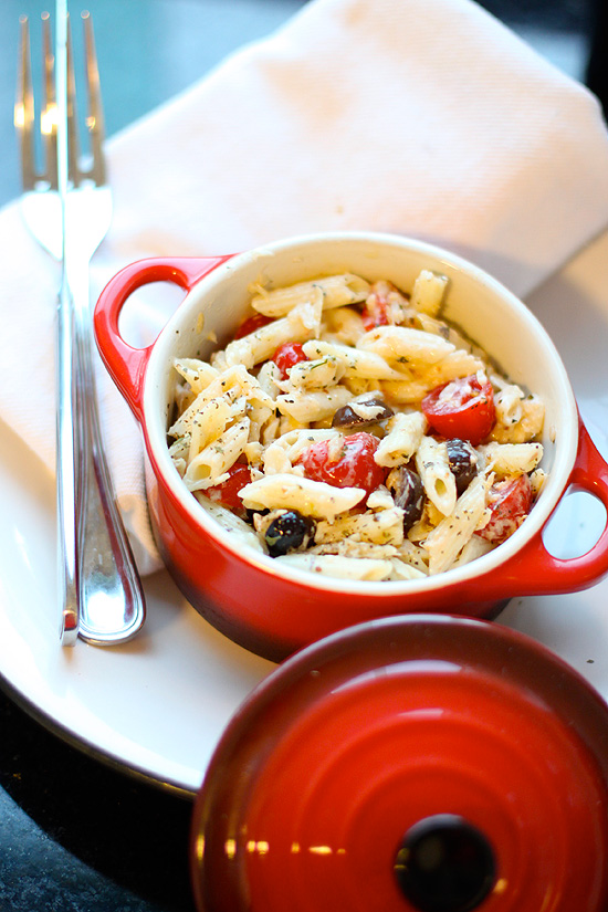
Please estimate how far the fork handle located at (100, 506) lies from the silver fork located at (77, 416). Use inches. Roughly is fine. Say it as you would aloud.
one inch

Please report the distance between the lens and the cherry tomato half located at (345, 462). Use inches. Roughly is fine. Say it as you would aloud.
twelve inches

Report the depth value at the fork handle located at (100, 506). Use inches. Roughly is fine. Say it as you would aloud.
thirteen inches

camera to the white interior of pot distance pls
Use inches. Roughly is fine. Say it as you would aloud.
fourteen inches

Kindly provide the distance between the cherry tomato half located at (345, 462) and the white interior of pot located at (402, 270). Use inches. Roughly is fine. Say it as you would aloud.
three inches

Please report the distance between the lens and the silver fork. Use inches. Roughly is fine. Say it as you would aloud.
fourteen inches

In three-dimensional space, how far apart are the pasta salad located at (357, 432) and the black olive slice located at (407, 494) (inches)? Roughly is fine. Say it as you would aloud.
one inch

Does the pasta salad sit beyond the 8 inches mark from the camera?
yes

